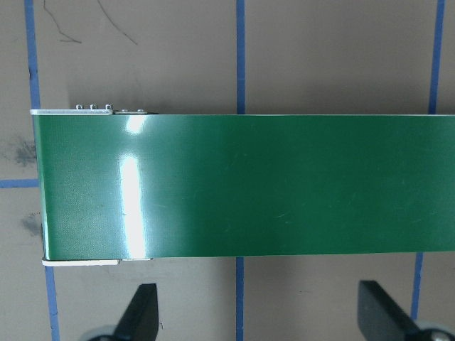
### Looking through the gripper camera, what's the vertical distance between the gripper's aim line and the belt located at x=249, y=185? No need to be exact.
Up by 0.02 m

### Distance from the jaw tips to the belt located at x=249, y=185 along the approach axis? No need to be exact.
0.19 m

